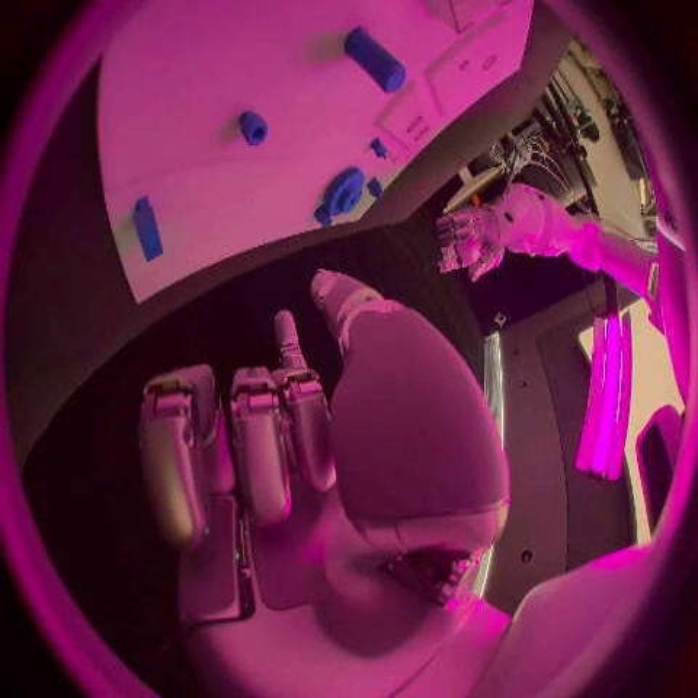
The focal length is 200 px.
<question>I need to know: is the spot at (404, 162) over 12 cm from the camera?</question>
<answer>Yes</answer>
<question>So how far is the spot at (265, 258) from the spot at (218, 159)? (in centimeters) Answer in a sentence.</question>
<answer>My estimate is 18.8 cm.</answer>
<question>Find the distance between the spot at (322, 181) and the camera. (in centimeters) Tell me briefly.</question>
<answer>Maybe 19.5 cm.</answer>
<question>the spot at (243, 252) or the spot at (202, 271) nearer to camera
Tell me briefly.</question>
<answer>Should be the spot at (202, 271).</answer>
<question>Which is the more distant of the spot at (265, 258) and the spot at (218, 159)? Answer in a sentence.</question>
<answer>The more distant is the spot at (265, 258).</answer>
